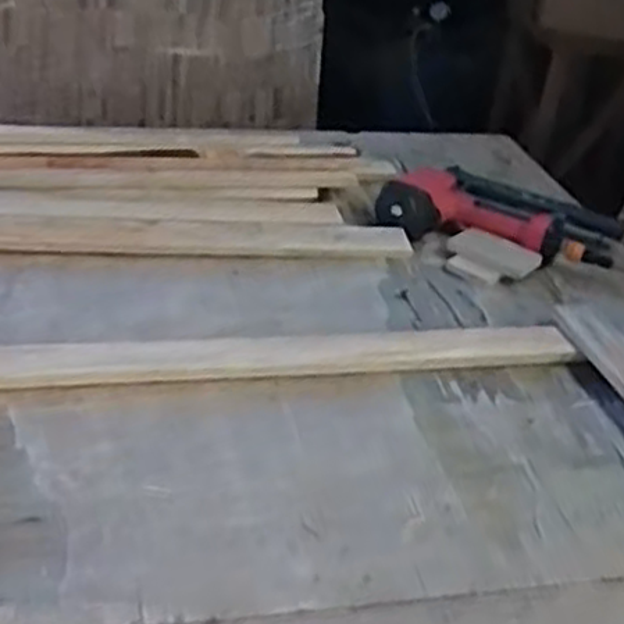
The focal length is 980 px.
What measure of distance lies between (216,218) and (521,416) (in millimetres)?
485

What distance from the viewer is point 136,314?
110.3 centimetres

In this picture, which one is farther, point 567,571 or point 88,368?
point 88,368

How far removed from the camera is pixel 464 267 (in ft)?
4.28

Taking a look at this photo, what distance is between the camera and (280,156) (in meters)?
1.42

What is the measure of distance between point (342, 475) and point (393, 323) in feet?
1.03

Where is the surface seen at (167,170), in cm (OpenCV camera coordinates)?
(-19.9, -19.6, 134.7)

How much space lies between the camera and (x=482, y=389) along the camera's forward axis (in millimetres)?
1086

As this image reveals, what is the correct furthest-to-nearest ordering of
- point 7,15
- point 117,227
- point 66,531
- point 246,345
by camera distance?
point 7,15
point 117,227
point 246,345
point 66,531

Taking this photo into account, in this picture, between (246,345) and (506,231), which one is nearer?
(246,345)

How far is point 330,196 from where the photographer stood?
1.39 m

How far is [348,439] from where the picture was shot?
97.6 cm

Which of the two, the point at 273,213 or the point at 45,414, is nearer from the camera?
the point at 45,414

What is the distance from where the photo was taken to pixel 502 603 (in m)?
0.82

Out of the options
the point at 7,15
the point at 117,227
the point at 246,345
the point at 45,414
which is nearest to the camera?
the point at 45,414

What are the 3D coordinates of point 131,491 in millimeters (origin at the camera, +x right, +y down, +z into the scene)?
(-158, 156, 878)

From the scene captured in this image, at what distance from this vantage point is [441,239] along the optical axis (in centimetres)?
135.3

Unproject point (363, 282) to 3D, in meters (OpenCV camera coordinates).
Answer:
(0.065, -0.037, 1.238)

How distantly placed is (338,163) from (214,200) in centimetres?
22.2

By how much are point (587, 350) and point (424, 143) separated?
0.65 m

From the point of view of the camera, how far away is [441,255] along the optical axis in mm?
1318

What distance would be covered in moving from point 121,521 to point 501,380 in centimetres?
46.7

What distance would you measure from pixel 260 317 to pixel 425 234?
1.157ft
